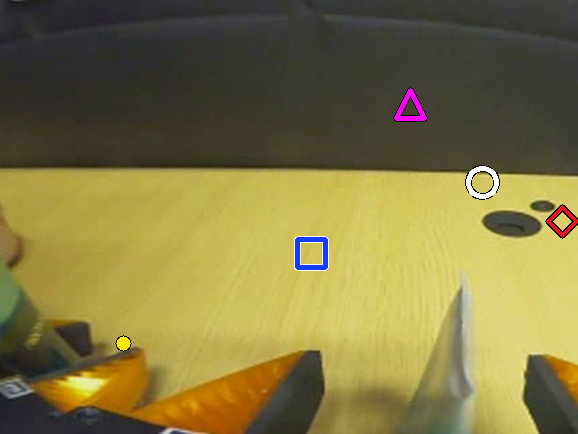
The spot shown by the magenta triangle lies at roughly 41.2 cm from the camera.
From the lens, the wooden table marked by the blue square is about 33.1 cm away.
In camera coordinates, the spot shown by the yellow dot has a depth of 24.2 cm.
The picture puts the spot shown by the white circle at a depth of 43.8 cm.
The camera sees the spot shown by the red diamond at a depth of 33.7 cm.
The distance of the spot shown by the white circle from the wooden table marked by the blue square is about 24.7 cm.
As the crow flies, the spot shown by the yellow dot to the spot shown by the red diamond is 41.2 cm.
